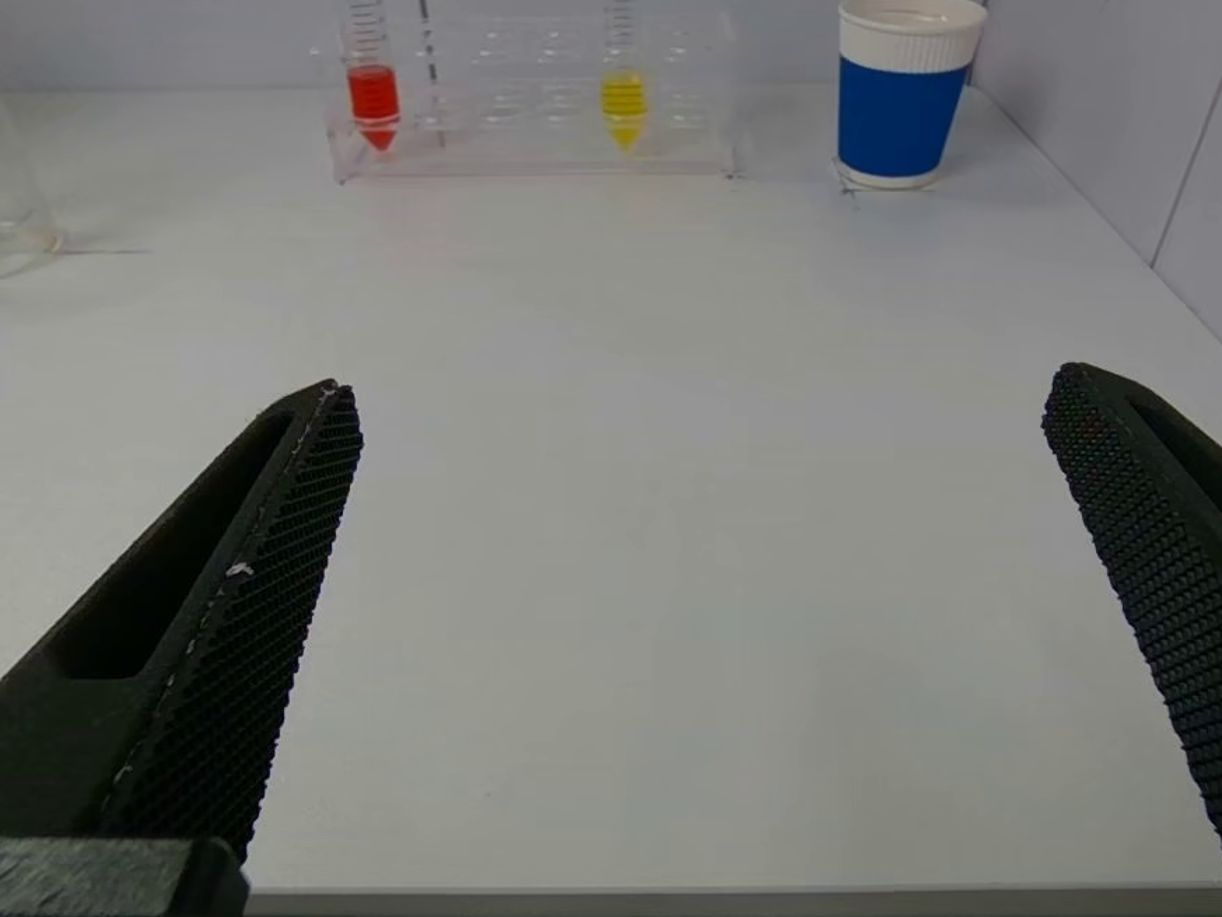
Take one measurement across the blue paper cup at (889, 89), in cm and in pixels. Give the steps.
Actual span ≈ 6.3 cm
Edge pixels: (838, 89), (960, 91)
Span in pixels = √((960 − 838)² + (91 − 89)²) = 122 px
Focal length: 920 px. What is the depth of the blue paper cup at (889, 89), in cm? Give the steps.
Distance from the camera = focal length × actual span ÷ span in pixels = 920 × 6.3 ÷ 122 = 47.5 cm
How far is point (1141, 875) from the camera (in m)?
0.209
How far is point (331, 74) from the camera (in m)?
0.521
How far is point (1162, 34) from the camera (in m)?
0.432
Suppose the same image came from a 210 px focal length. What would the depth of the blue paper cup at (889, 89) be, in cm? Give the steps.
Distance from the camera = focal length × actual span ÷ span in pixels = 210 × 6.3 ÷ 122 = 10.8 cm
